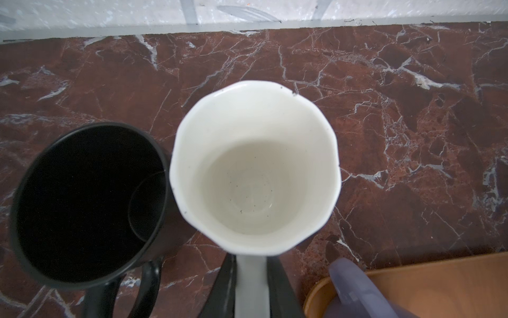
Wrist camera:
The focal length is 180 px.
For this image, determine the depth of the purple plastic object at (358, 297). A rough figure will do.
0.12 m.
